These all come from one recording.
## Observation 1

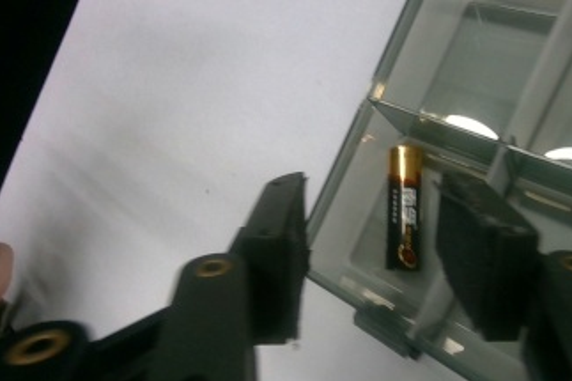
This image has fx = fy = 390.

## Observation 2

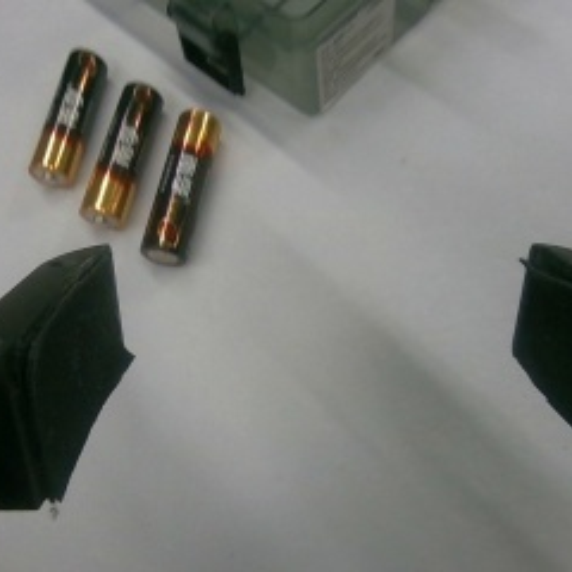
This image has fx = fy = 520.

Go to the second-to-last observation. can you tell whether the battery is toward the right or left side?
right
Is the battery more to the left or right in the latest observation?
left
